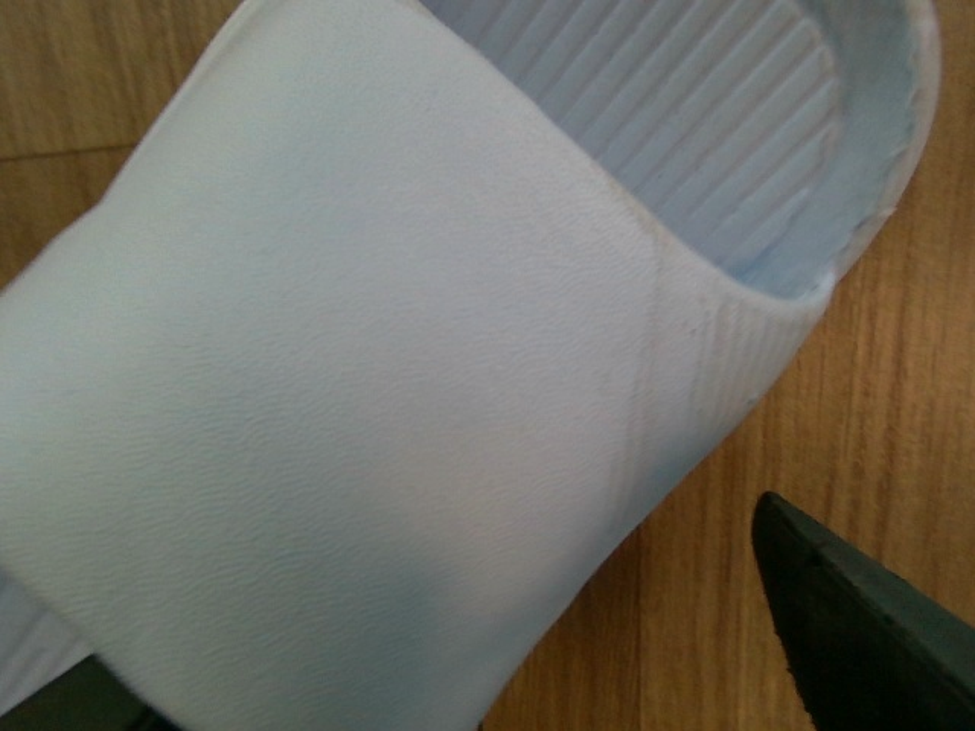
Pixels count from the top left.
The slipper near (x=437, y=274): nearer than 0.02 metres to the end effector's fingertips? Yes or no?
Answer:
no
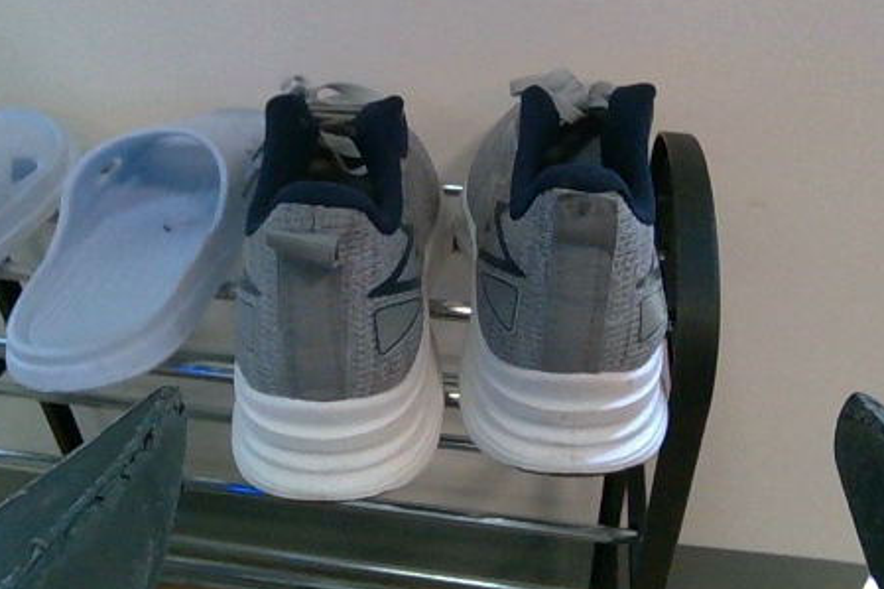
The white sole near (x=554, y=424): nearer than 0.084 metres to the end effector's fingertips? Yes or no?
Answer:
no
